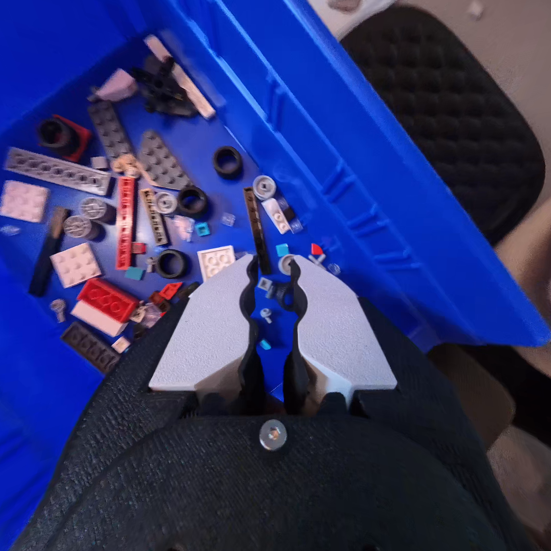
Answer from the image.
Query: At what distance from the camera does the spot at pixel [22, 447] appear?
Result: Estimated at 11.1 centimeters.
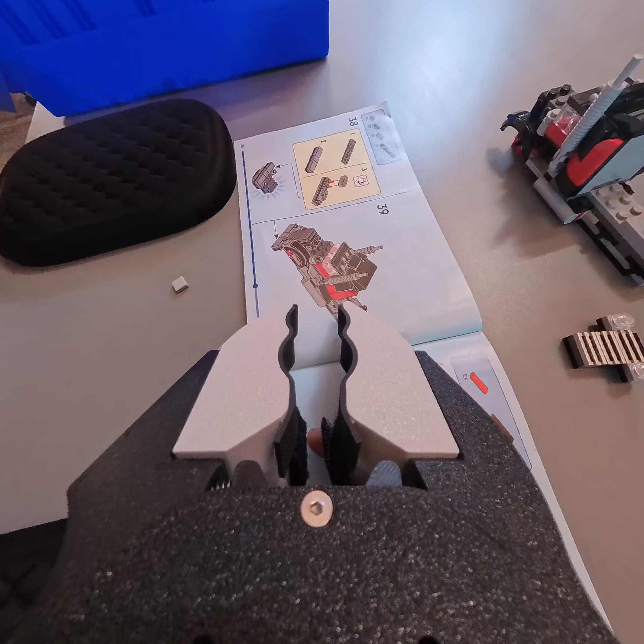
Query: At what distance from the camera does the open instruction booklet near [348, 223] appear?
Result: Estimated at 18.1 centimeters.
